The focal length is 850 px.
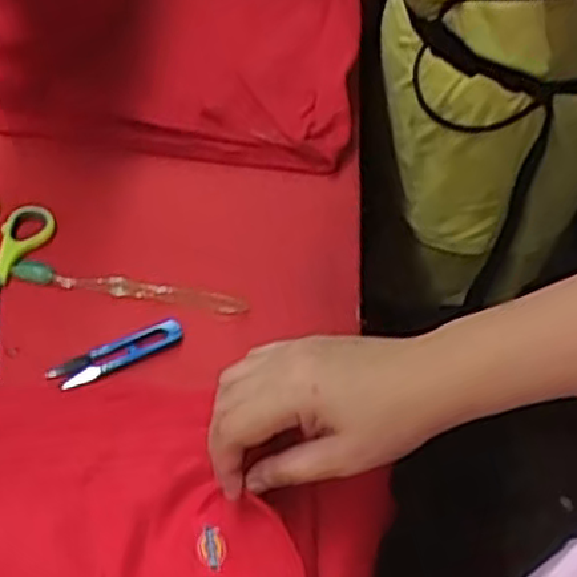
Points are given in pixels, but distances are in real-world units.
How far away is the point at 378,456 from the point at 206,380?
16.1 centimetres

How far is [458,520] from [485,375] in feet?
2.91

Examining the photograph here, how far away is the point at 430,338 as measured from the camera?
1.643 feet

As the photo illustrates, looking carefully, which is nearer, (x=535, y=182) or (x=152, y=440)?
(x=152, y=440)

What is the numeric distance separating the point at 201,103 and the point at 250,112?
141 mm

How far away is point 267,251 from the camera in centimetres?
71.0

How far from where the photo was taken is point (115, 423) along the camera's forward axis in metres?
0.56

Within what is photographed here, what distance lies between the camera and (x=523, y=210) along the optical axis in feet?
3.26

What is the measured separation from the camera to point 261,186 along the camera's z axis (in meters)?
0.77

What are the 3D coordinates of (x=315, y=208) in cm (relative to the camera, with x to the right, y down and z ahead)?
(1.9, -6.4, 75.4)

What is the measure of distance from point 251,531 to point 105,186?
0.35 m

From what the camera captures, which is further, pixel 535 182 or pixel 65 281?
pixel 535 182

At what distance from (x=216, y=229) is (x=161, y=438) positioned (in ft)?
0.74

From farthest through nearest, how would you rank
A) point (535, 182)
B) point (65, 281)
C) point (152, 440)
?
1. point (535, 182)
2. point (65, 281)
3. point (152, 440)

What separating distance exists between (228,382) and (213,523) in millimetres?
88

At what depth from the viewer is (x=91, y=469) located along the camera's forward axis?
0.53m

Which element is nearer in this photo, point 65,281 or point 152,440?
point 152,440

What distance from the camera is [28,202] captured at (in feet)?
2.31

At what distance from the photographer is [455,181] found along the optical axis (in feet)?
3.20

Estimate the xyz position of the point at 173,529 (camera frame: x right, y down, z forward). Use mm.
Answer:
(-70, 148, 509)

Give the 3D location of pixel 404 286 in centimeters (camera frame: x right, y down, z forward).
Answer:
(13.6, 0.3, 109.0)

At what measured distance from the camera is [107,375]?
603 mm

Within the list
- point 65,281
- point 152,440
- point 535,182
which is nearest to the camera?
point 152,440
